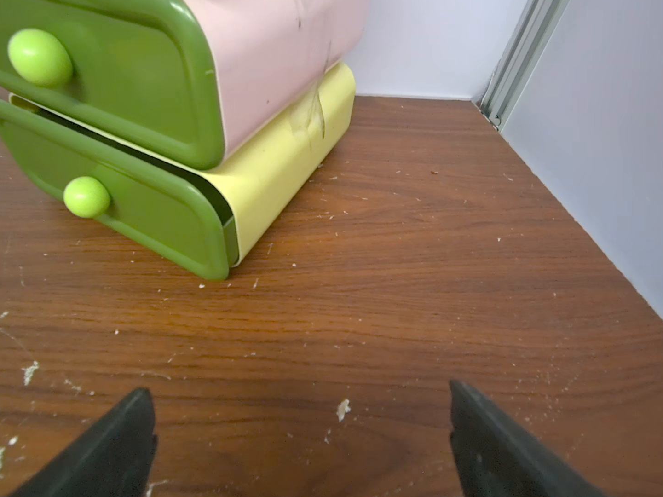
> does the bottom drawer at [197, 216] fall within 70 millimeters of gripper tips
no
